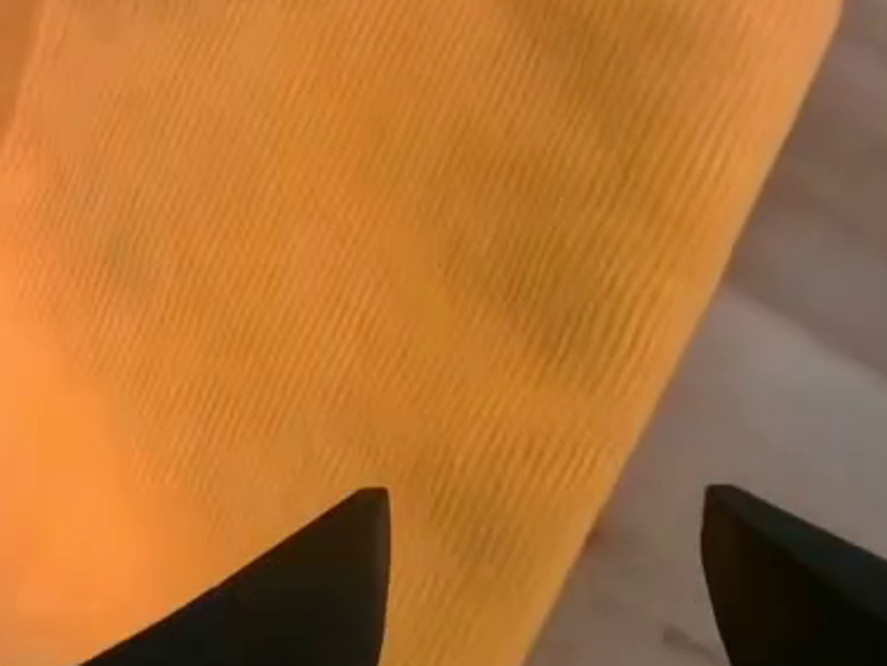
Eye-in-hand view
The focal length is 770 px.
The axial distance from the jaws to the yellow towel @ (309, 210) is 0.05 m.
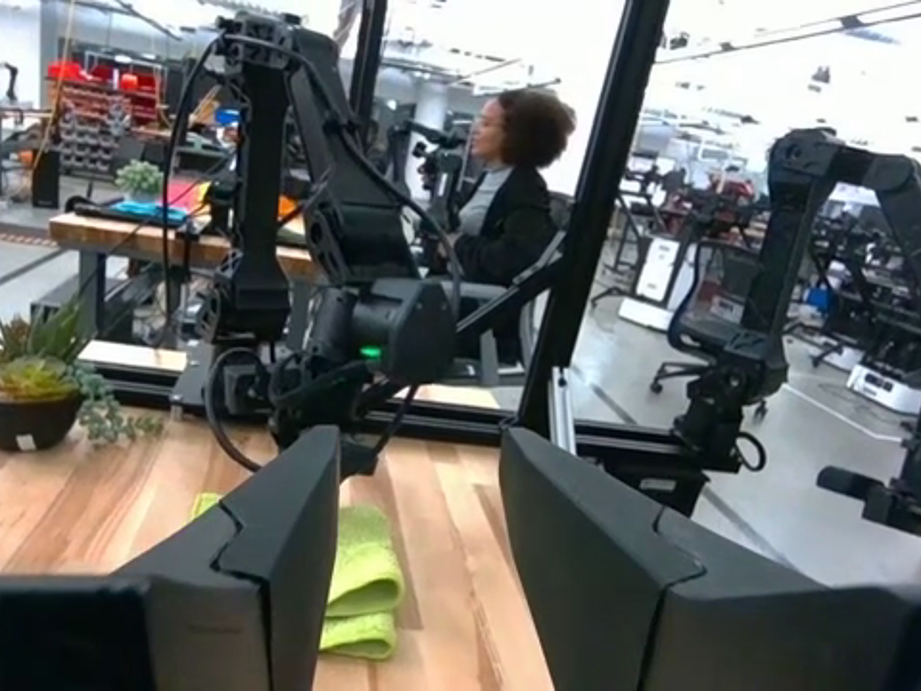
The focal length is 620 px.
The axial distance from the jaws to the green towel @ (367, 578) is 0.27 m.
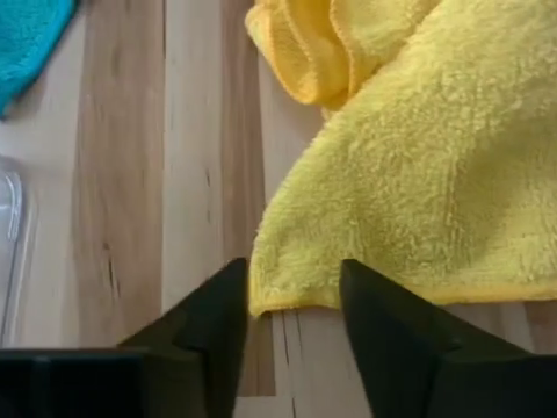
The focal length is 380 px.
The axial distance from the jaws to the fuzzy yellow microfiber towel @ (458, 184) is 0.02 m.
